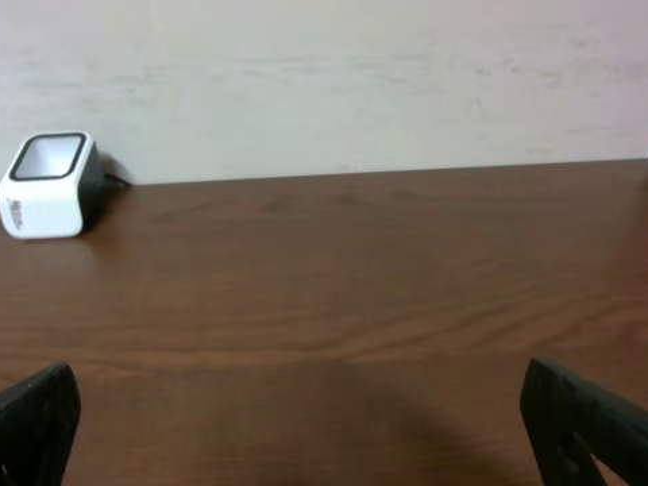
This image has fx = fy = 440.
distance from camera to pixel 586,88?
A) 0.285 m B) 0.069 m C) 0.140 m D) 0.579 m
D)

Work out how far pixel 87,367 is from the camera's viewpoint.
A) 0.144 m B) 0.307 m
B)

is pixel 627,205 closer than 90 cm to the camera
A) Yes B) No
A)

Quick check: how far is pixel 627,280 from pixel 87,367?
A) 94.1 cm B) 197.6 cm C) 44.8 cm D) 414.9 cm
C)

